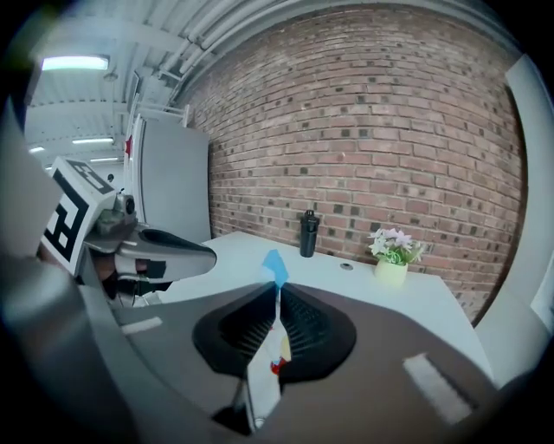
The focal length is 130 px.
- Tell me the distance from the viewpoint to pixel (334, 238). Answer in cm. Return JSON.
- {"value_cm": 60.0}
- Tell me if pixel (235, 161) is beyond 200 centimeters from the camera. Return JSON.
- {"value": false}
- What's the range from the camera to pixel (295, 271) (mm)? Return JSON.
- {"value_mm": 478}
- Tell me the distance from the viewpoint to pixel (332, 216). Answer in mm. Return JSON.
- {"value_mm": 586}
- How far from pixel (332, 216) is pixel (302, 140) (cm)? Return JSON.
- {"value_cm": 40.3}
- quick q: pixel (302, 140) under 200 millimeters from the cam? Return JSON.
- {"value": false}
